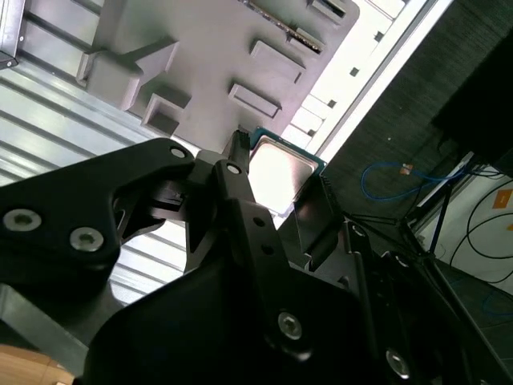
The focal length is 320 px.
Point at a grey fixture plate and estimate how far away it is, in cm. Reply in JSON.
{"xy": [218, 32], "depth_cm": 31.2}
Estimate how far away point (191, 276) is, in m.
0.073
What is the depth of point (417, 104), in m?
1.204
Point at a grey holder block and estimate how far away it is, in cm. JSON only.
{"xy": [264, 54], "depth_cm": 31.3}
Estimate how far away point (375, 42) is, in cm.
32.2
